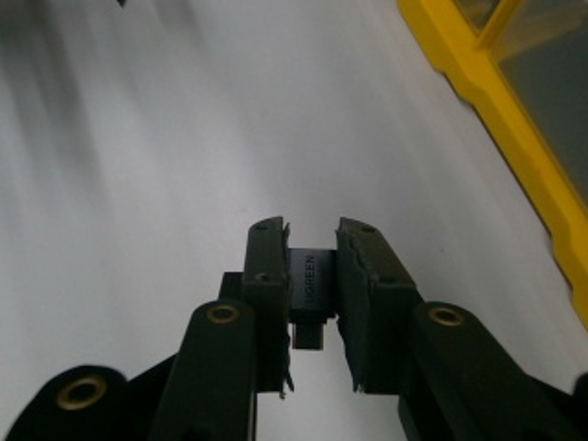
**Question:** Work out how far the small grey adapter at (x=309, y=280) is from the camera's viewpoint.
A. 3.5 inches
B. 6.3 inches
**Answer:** A. 3.5 inches

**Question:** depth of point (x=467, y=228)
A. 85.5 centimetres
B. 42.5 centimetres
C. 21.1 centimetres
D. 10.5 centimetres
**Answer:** C. 21.1 centimetres

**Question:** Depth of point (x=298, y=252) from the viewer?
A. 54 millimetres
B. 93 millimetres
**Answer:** B. 93 millimetres

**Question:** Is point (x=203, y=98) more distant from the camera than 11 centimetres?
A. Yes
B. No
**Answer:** A. Yes

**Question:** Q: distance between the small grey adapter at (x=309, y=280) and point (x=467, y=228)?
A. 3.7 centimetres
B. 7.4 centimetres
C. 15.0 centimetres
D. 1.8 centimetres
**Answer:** C. 15.0 centimetres

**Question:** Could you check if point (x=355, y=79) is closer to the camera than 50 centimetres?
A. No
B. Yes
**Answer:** B. Yes

